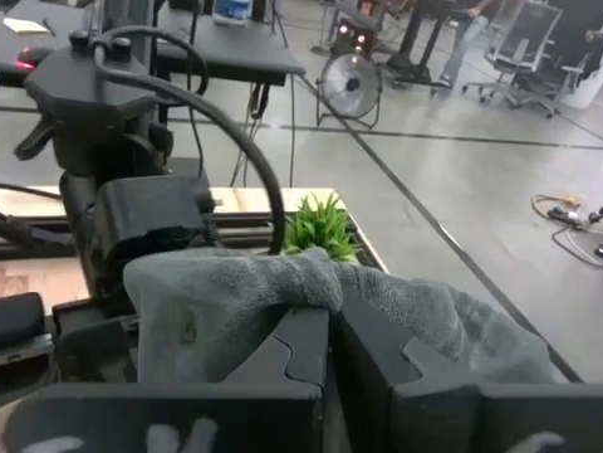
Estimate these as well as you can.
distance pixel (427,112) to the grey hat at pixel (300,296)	15 ft.
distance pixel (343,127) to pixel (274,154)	3 ft.
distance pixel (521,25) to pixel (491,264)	12 ft.
